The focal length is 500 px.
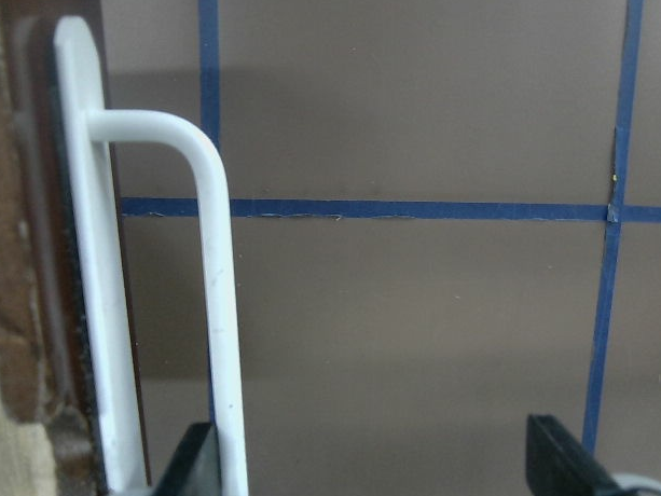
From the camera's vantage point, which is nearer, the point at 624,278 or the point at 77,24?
the point at 77,24

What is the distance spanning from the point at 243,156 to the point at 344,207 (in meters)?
0.063

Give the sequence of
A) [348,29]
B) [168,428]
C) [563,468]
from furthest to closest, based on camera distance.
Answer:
[168,428], [348,29], [563,468]

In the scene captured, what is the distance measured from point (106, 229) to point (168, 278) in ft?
0.461

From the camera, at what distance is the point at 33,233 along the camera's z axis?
0.420 feet

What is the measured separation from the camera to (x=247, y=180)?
0.904ft

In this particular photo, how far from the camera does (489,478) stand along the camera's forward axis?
32.4 cm

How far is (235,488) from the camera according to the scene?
159mm

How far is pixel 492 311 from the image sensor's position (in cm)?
30.4

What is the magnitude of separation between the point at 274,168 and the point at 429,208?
9.2cm

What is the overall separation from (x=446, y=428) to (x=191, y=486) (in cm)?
23.4

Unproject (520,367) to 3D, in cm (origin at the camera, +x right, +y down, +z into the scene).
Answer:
(11.9, 7.5, 31.2)

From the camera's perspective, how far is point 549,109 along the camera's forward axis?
28.6cm

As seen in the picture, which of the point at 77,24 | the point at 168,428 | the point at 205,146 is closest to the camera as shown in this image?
the point at 77,24

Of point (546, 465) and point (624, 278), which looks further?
point (624, 278)

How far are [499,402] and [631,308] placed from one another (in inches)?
4.04

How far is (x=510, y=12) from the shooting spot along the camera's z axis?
0.274 metres

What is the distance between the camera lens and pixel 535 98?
28.4 centimetres

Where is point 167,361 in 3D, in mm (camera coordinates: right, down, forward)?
(-94, 65, 289)

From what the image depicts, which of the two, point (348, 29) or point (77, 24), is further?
point (348, 29)

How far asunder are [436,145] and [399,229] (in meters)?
0.052

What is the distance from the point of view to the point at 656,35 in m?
0.285

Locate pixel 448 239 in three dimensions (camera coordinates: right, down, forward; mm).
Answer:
(69, -5, 293)
